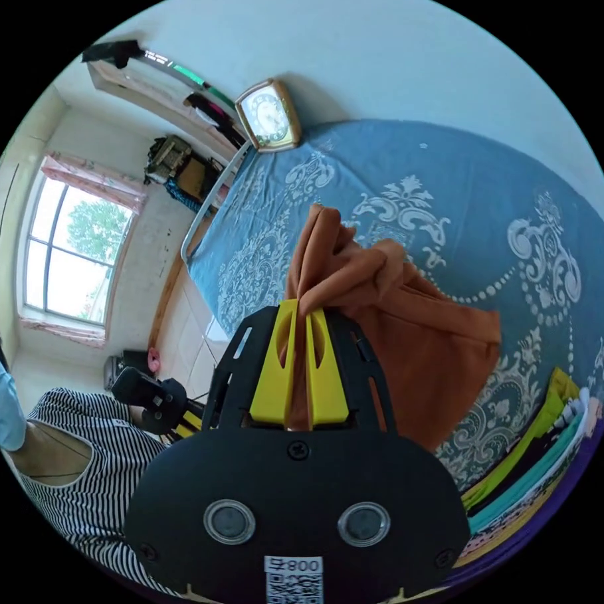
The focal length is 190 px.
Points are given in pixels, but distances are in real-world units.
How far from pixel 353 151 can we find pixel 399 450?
3.061 ft

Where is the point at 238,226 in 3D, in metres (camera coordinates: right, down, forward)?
(-0.368, -0.440, 1.008)

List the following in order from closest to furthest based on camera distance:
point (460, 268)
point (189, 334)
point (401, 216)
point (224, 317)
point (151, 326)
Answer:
point (460, 268)
point (401, 216)
point (224, 317)
point (189, 334)
point (151, 326)

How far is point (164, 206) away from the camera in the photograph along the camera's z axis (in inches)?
105.06

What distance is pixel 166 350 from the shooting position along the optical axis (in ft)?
10.665

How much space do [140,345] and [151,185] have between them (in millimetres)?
3605

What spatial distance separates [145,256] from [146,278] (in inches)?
18.80

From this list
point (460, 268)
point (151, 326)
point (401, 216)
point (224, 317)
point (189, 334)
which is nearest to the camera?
point (460, 268)

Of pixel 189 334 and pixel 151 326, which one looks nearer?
pixel 189 334

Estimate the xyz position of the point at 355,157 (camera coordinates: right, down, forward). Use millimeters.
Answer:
(225, -604, 626)

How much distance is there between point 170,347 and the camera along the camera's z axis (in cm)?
311.2

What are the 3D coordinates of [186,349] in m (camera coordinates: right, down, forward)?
(-1.883, 0.769, 2.635)

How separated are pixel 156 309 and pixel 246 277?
408.1cm

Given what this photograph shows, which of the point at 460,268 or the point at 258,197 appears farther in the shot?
the point at 258,197

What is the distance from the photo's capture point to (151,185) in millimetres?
2271

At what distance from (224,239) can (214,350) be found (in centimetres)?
156.1

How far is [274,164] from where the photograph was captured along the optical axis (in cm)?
96.4

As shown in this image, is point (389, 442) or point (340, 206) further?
point (340, 206)

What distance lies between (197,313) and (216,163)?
7.556ft

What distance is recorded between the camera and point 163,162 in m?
1.678

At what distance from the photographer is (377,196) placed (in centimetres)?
54.8

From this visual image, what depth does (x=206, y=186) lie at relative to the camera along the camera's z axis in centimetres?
236.1

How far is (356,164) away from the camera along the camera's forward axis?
24.36 inches
